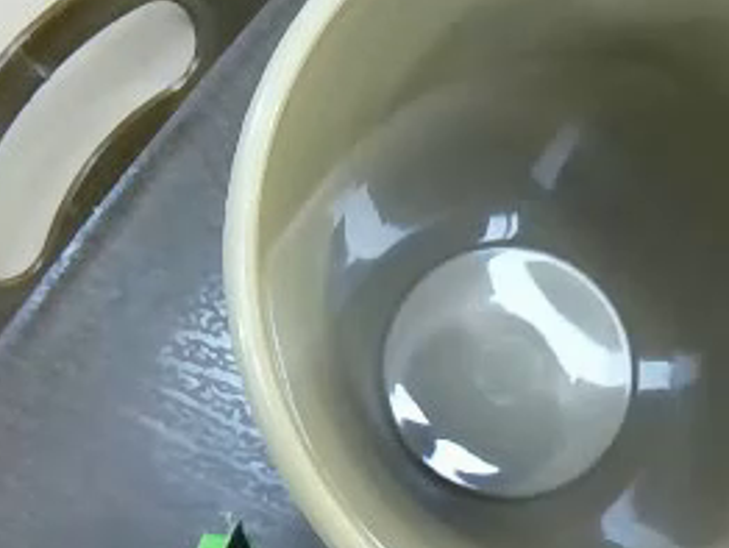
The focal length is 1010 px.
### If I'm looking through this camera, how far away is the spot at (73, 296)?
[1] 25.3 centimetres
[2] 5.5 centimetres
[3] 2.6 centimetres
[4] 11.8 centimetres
[1] 25.3 centimetres

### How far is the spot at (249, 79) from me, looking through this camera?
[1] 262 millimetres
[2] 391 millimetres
[1] 262 millimetres

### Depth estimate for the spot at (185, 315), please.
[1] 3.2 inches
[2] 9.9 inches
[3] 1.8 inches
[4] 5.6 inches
[2] 9.9 inches

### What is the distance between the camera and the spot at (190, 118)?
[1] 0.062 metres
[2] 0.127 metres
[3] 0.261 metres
[3] 0.261 metres

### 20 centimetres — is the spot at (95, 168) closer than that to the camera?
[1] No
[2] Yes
[1] No

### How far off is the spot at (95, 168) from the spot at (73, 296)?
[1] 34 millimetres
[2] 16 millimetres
[1] 34 millimetres

